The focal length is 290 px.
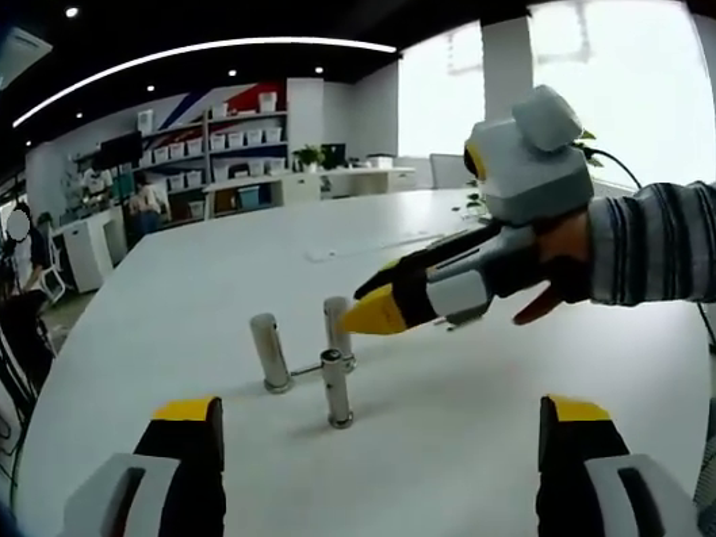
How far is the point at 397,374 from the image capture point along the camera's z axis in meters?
0.230

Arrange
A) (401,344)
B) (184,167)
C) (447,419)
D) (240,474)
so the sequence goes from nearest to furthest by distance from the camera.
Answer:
(240,474), (447,419), (401,344), (184,167)

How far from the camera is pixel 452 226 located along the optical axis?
2.240 feet

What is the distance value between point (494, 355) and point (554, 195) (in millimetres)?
169

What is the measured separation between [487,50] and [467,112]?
0.882 meters

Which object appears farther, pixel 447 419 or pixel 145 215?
pixel 145 215

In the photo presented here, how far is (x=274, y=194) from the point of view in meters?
3.236

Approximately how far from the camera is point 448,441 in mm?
161

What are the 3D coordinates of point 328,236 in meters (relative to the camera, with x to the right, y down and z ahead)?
(-0.065, -0.071, 0.625)

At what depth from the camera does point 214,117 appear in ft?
13.364

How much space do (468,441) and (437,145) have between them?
3.996 meters

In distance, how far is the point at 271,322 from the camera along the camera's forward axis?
0.646 feet

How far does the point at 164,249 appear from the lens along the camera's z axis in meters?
0.618

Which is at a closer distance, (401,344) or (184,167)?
(401,344)

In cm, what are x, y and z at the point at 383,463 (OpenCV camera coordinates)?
(1.5, 12.3, 15.1)

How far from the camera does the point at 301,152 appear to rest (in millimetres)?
3199

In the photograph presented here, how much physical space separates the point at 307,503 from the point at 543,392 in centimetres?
19.8
